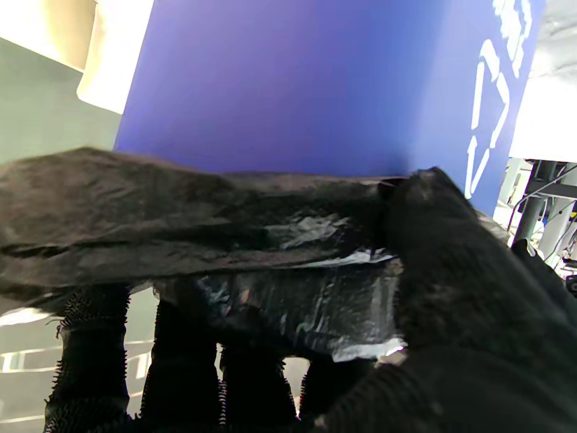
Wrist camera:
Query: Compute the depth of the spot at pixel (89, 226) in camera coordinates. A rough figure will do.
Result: 77 millimeters
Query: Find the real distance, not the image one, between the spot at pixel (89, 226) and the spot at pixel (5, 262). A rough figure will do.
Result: 24 millimeters
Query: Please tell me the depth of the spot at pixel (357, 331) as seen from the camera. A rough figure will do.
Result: 99 millimeters
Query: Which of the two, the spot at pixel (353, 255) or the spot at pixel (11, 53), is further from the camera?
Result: the spot at pixel (11, 53)
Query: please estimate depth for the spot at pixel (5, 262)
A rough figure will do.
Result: 75 millimeters
